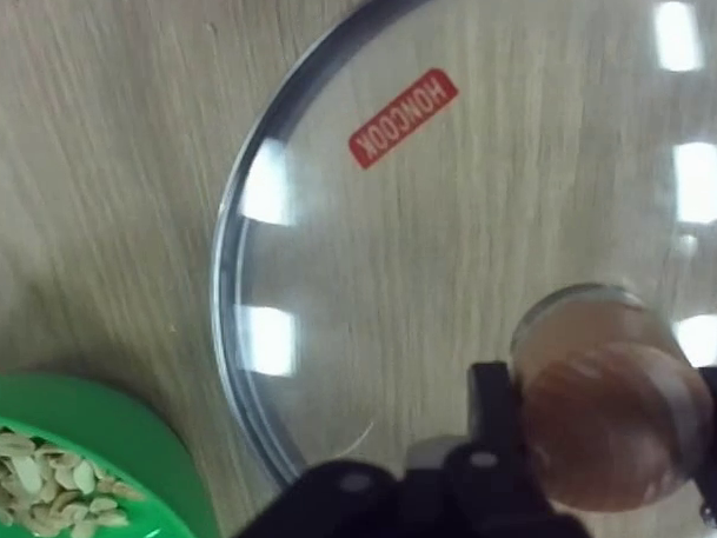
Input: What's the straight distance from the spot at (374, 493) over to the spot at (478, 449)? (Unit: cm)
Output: 2.0
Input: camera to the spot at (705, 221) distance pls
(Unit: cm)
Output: 25.8
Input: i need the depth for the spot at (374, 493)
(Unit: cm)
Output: 11.5
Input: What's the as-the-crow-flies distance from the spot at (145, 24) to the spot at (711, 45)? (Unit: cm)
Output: 16.0
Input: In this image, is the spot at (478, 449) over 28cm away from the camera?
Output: No.
